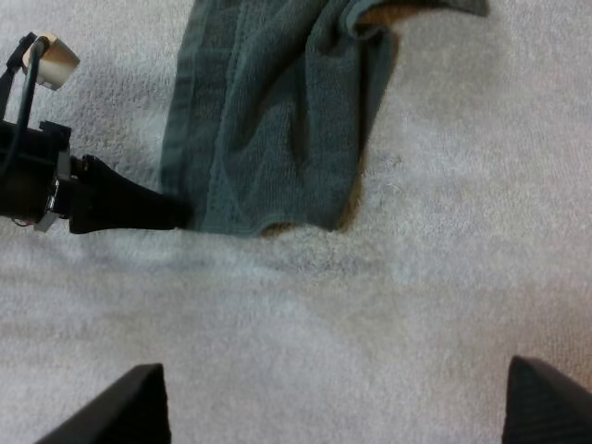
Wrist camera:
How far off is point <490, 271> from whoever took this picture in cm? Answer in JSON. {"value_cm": 37.2}
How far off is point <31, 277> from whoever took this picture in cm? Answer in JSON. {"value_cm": 48.7}
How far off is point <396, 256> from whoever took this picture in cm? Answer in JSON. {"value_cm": 39.2}
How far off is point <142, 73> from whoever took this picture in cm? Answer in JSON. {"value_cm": 48.8}
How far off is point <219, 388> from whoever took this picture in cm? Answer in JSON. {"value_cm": 41.6}
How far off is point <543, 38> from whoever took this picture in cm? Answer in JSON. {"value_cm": 38.7}
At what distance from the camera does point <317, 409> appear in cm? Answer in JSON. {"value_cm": 39.1}
